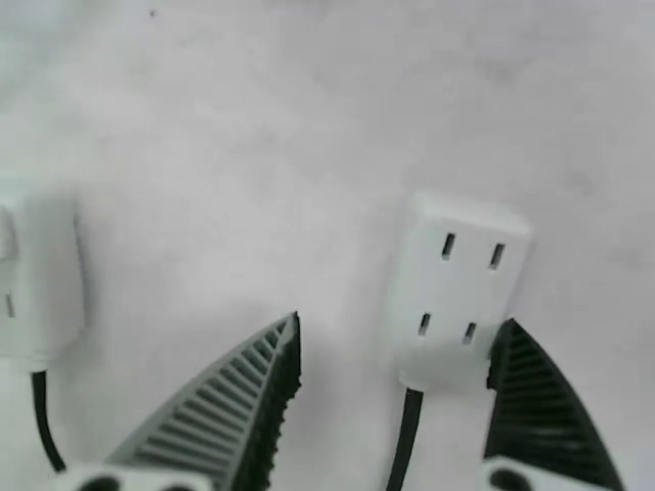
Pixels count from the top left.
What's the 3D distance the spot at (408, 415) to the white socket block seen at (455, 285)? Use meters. 0.049 meters.
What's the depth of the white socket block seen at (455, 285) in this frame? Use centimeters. 13.1 centimeters.
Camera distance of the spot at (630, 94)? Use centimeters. 12.4 centimeters.
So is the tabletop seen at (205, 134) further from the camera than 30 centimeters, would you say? No.
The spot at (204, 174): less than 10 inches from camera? Yes.
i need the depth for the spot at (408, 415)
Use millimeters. 150 millimeters.
